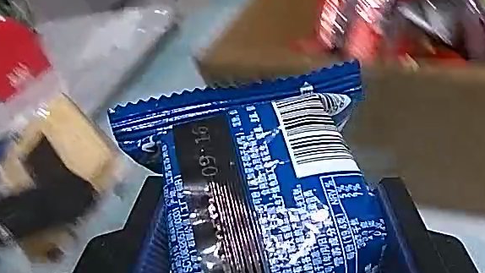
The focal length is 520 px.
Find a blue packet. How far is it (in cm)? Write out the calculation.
Location: (275, 221)
Edges: (170, 247), (381, 211)
Span in pixels = √((381 − 170)² + (247 − 211)²) = 214 px
Physical span ≈ 4.1 cm
Depth = focal length × physical span ÷ span in pixels = 520 × 4.1 ÷ 214 = 10.0 cm
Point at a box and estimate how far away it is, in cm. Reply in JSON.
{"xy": [462, 133], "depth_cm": 22.3}
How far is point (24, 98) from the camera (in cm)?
83.7
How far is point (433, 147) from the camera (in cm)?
23.9
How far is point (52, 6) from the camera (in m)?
2.591
